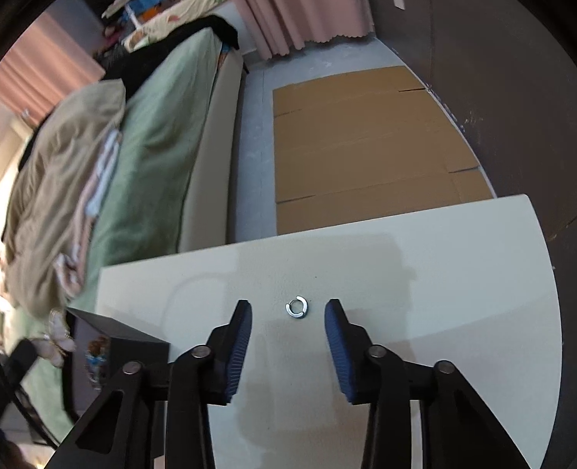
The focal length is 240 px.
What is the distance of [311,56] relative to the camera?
1.08 meters

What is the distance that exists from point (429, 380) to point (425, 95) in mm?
1041

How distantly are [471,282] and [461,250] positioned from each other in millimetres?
21

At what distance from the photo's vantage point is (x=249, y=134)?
92.0 cm

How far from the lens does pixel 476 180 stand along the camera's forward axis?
54.1 centimetres

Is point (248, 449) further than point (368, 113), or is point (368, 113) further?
point (368, 113)

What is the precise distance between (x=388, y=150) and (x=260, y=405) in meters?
0.76

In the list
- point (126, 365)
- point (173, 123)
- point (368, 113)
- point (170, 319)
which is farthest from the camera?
point (368, 113)

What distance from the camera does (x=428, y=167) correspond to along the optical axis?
0.61m

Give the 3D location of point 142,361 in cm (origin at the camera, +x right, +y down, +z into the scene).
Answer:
(-10.5, 9.0, 12.9)

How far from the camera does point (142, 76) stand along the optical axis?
567mm

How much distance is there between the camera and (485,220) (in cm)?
11.9

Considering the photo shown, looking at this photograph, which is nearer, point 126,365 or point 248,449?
point 126,365

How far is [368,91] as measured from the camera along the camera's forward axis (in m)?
0.82

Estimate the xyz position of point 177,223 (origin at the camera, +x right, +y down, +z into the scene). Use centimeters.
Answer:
(-21.8, -2.4, 43.5)

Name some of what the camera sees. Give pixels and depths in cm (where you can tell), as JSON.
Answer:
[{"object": "silver ring", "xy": [296, 307]}, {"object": "white table", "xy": [456, 270], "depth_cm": 11.7}, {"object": "green sheet", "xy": [156, 135], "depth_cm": 39.8}]

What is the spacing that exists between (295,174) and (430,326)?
0.69m

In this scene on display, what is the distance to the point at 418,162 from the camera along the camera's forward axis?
2.068 ft
